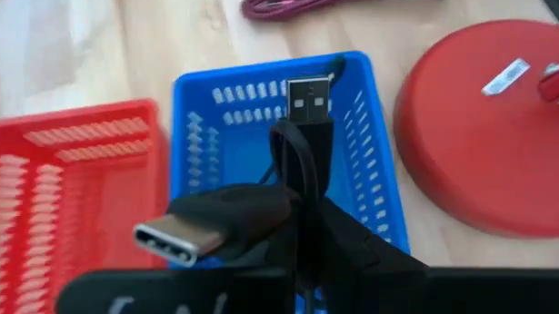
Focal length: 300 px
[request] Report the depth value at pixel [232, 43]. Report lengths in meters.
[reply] approx. 0.247 metres
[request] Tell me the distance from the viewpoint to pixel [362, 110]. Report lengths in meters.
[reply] approx. 0.168 metres
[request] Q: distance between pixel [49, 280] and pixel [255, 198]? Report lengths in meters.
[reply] approx. 0.209 metres
